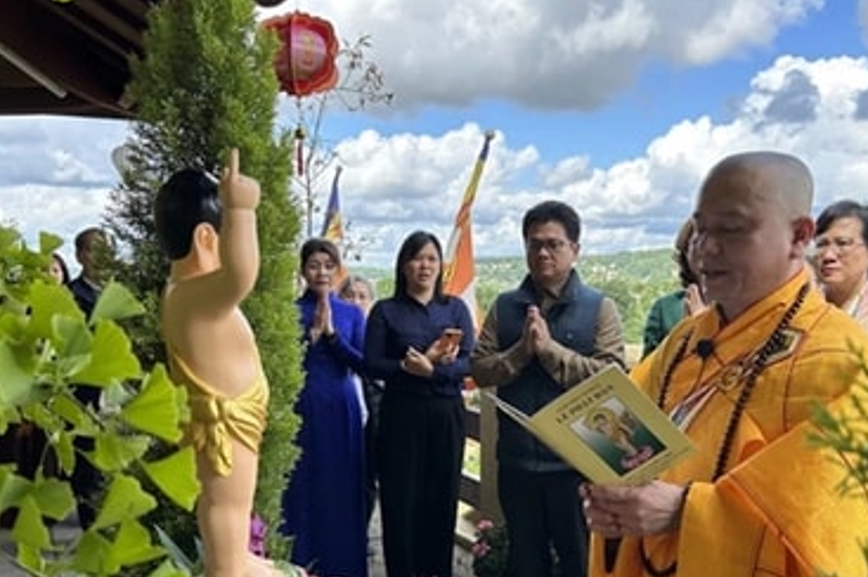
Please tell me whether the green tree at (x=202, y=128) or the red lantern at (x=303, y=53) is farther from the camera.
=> red lantern
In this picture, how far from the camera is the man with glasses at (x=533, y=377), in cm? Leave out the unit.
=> 394.1
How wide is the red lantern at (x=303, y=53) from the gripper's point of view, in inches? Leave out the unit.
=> 10.0
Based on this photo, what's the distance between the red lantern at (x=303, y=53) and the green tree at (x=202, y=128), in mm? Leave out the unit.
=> 945
